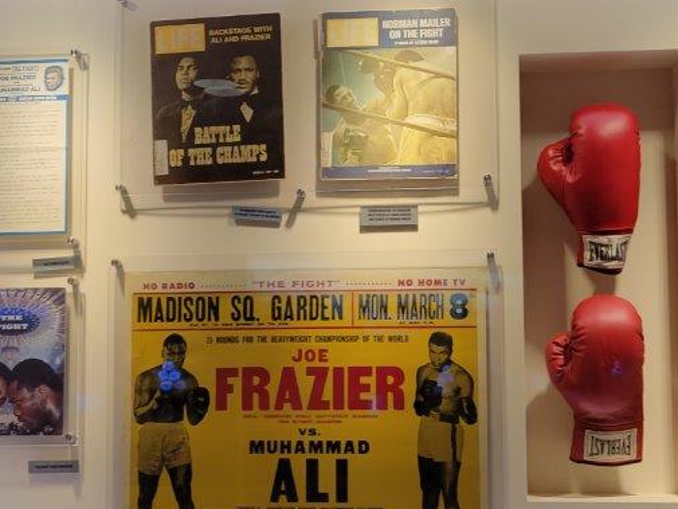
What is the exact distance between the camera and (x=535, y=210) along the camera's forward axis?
2138 mm

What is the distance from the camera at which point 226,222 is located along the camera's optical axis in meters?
2.04

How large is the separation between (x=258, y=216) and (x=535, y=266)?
71cm

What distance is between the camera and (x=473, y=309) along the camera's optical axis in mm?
1942

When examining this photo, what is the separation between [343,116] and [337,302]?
1.45ft

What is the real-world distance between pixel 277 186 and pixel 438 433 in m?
0.69

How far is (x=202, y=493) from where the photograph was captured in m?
1.98

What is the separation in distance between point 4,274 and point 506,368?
123cm

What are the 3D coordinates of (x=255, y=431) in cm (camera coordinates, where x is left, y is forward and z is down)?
(19, 198, 41)

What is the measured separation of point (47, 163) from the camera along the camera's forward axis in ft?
6.83

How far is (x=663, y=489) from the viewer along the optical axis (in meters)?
2.03

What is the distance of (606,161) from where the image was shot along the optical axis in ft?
6.31

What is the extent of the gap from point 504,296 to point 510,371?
0.57 feet

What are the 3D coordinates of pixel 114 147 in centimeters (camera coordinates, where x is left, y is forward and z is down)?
(54, 208, -26)

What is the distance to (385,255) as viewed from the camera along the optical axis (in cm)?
199

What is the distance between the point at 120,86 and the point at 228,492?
101cm

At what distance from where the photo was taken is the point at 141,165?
206cm

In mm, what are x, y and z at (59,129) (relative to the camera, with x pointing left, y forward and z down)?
(679, 2084, -304)
